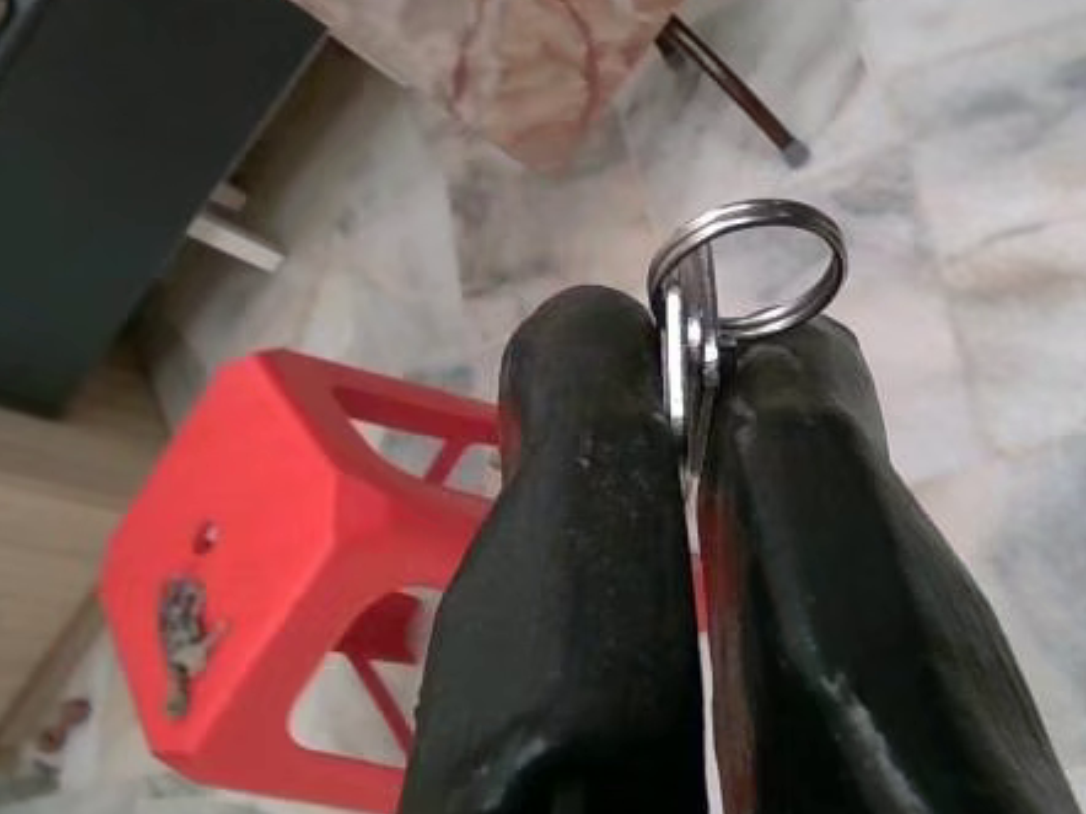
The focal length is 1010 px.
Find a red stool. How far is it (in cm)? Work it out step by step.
Position in the image: (269, 512)
Opposite edges: (218, 784), (348, 366)
Size in pixels = √((348 - 218)² + (784 - 366)²) = 438 px
Actual size ≈ 37.3 cm
Distance = focal length · actual size / size in pixels = 1010 · 37.3 / 438 = 86.0 cm
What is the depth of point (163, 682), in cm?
79.2
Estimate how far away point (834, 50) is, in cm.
119.9
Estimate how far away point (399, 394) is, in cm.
101.7
